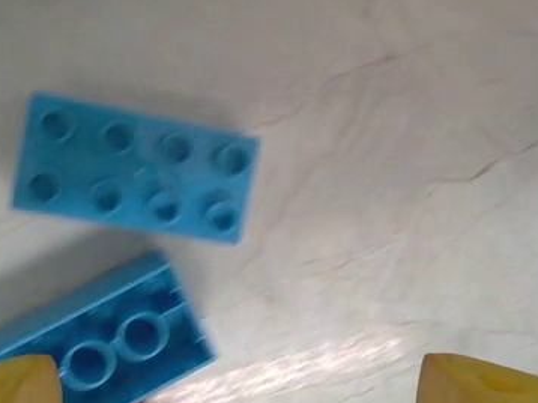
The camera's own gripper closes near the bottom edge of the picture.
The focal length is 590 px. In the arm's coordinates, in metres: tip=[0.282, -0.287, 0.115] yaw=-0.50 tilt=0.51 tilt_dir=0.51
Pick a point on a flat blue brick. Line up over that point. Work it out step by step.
Flat blue brick: pixel (139, 167)
Going straight down, the gripper lands at: (160, 286)
Gap right in the picture ≈ -0.006 m
Gap up in the picture ≈ 0.033 m
Picture right, in the arm's axes = (cos(yaw), sin(yaw)) = (cos(-0.50), sin(-0.50)) = (0.878, -0.479)
Picture up, in the arm's axes = (-sin(yaw), cos(yaw)) = (0.479, 0.878)
Move = gap right · picture right + gap up · picture up = -0.006 · (0.878, -0.479) + 0.033 · (0.479, 0.878) = (0.011, 0.032) m
Goal = tip + move = (0.282, -0.287) + (0.011, 0.032) = (0.293, -0.255) m
Length of the move = √(0.011² + 0.032²) = 0.034 m
Already lined up (within 0.02 m)? 0.034 ≥ 0.02, so no
